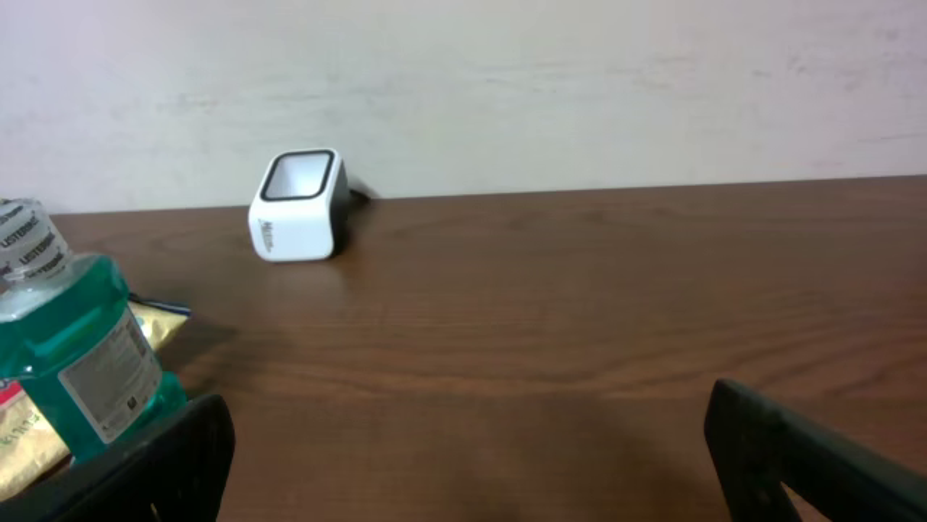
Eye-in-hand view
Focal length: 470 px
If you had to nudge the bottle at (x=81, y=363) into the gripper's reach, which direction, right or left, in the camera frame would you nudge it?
right
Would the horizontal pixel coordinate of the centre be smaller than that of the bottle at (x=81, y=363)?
no
